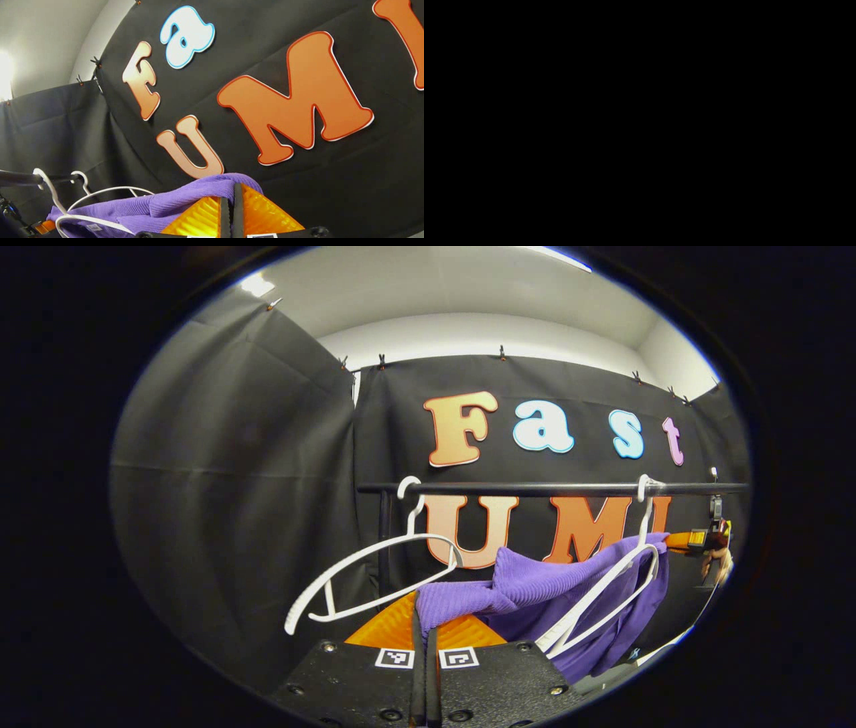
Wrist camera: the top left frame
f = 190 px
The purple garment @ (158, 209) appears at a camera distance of 0.14 m.
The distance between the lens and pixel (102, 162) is 0.92 m.
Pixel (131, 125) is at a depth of 0.95 m.
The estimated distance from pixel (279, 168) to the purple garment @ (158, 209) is 0.47 m.
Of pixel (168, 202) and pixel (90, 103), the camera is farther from pixel (90, 103).
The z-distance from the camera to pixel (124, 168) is 0.98 m.
